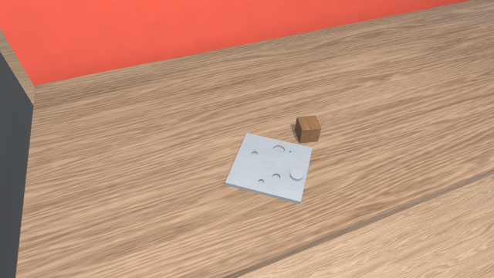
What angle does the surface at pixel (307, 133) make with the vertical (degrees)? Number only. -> 0
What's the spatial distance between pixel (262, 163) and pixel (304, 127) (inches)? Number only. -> 4.8
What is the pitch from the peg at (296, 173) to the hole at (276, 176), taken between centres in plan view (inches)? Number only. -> 1.6
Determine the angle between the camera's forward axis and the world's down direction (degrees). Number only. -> 44
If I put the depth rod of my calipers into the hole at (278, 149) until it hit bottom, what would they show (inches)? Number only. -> 0.2
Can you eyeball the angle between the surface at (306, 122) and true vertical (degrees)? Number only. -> 90
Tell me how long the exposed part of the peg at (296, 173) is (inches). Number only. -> 0.3
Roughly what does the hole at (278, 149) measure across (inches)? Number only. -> 1.0
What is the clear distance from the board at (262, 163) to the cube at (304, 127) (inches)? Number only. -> 0.4
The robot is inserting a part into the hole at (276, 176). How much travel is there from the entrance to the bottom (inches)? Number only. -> 0.2
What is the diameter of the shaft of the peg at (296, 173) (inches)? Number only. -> 1.0
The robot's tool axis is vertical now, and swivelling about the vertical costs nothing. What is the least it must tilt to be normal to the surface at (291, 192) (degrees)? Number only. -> 0
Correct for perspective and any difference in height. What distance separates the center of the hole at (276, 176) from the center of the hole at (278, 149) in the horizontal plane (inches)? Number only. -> 2.9
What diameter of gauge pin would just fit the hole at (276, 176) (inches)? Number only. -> 0.6
